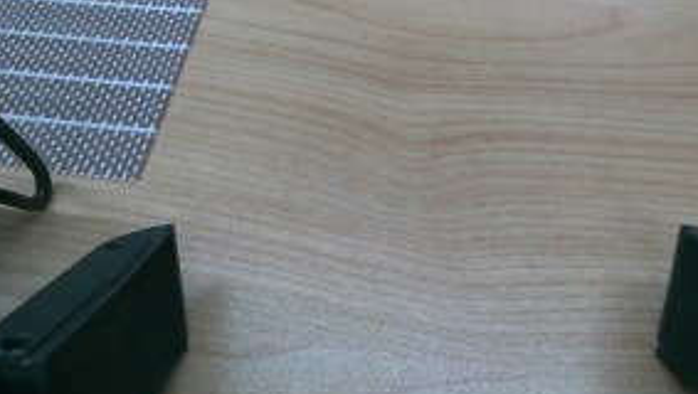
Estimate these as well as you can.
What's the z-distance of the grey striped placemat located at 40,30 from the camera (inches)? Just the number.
5.5
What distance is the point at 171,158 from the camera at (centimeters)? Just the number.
12.0
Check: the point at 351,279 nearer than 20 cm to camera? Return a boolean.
True
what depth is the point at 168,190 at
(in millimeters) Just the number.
117
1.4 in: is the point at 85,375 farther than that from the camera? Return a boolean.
True
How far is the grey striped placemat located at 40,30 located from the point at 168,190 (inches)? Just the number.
2.4
